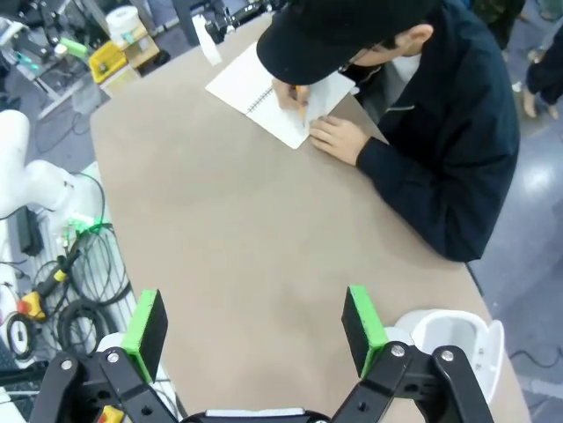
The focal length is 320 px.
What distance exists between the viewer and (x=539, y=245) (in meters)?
1.281

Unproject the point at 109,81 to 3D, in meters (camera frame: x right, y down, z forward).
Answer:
(-1.139, -0.906, 1.752)

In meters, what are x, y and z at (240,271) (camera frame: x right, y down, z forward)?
(-0.077, 0.096, 0.578)

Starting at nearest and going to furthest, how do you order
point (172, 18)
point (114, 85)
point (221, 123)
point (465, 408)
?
point (465, 408) < point (221, 123) < point (114, 85) < point (172, 18)

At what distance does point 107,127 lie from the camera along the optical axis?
72.0cm

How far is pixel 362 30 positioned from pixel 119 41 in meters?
1.951

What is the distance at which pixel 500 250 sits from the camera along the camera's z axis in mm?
1316

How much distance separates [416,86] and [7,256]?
48.58 inches

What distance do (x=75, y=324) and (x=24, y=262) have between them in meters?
0.315

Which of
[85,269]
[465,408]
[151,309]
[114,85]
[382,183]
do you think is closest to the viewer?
[465,408]

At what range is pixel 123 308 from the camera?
73.9cm

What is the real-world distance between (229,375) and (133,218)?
38.1cm

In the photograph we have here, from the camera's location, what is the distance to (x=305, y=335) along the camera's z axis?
20.98 inches

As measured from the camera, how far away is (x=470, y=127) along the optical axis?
40.5 centimetres

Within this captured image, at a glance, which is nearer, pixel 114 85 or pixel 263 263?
pixel 263 263

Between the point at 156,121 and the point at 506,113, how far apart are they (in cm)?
71.6

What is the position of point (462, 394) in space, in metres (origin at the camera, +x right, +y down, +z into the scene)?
(0.050, 0.049, 0.070)

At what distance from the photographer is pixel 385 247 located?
551 mm

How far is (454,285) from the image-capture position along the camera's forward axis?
1.692 ft

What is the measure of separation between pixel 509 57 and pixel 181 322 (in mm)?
2400

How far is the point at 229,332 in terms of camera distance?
0.552 metres

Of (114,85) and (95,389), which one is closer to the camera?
(95,389)

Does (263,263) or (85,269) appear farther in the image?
(85,269)
